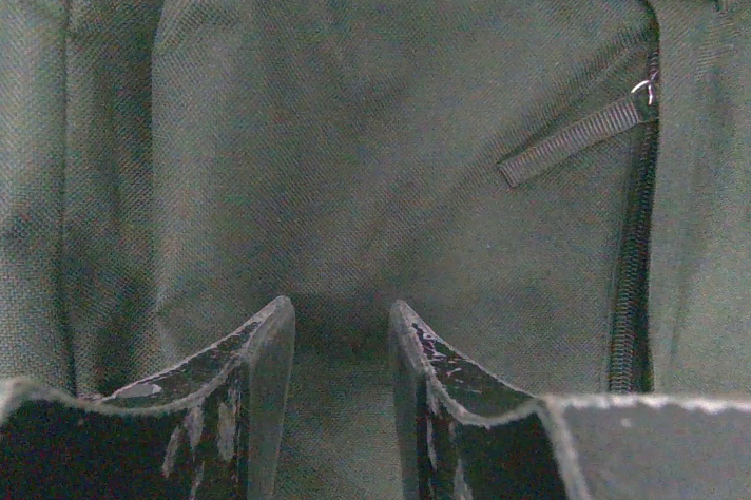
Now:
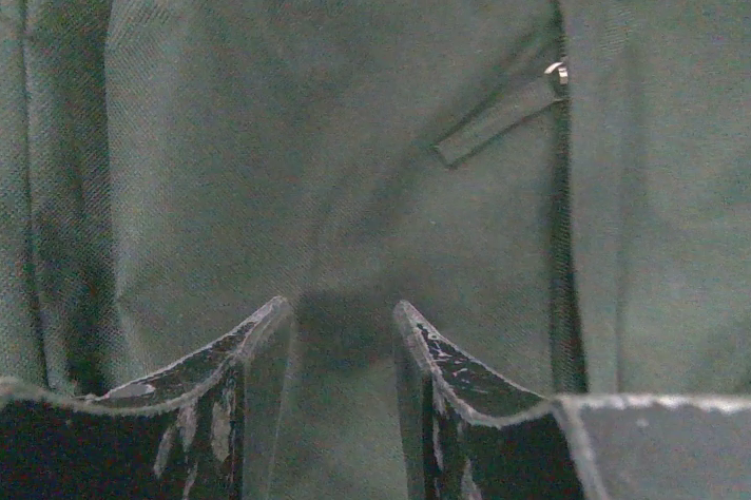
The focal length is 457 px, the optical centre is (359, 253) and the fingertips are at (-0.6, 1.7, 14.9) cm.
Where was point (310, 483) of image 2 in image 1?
out of view
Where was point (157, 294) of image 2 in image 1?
[195, 308]
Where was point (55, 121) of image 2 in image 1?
[96, 128]
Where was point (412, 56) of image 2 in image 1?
[483, 65]
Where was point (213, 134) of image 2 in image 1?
[261, 145]
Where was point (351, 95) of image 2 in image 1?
[412, 106]
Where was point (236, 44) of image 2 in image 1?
[294, 51]
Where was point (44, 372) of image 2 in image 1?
[73, 381]
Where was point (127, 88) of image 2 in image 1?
[174, 97]
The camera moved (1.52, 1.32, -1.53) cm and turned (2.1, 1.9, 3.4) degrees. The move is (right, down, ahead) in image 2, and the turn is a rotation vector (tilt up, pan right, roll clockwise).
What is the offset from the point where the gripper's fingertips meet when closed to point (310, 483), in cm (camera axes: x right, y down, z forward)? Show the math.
In image 1: out of view, so can't triangulate
Estimated depth ≈ 17.6 cm
Right of the camera = (x - centre x) * depth / focal length = (310 - 359) * 17.6 / 457 = -1.9 cm
Down from the camera = (y - centre y) * depth / focal length = (483 - 253) * 17.6 / 457 = 8.9 cm
Offset = (right, down, depth) - fingertips = (-1.9, 8.9, 17.6) - (-0.6, 1.7, 14.9) = (-1.3, 7.2, 2.7) cm
Between the fingers? no
